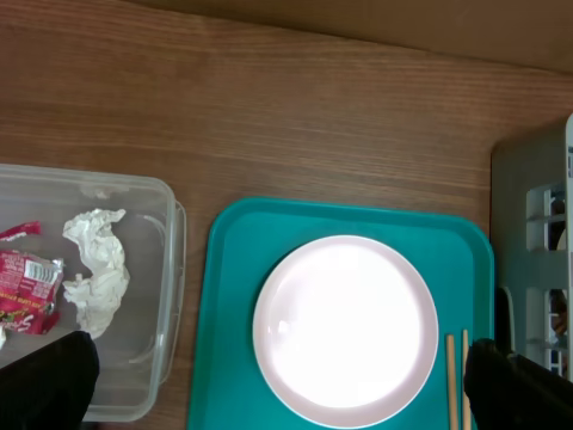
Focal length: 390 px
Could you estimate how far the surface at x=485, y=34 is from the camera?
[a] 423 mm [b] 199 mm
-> [a] 423 mm
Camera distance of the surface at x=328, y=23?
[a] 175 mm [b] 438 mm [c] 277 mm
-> [b] 438 mm
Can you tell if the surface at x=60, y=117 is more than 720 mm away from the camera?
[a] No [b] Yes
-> [a] No
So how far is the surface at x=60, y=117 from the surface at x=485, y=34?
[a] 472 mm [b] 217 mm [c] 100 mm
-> [a] 472 mm
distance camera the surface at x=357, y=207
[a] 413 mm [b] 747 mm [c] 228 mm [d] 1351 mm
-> [a] 413 mm
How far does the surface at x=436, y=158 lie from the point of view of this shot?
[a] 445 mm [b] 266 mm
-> [a] 445 mm
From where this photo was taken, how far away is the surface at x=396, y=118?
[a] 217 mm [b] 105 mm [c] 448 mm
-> [c] 448 mm
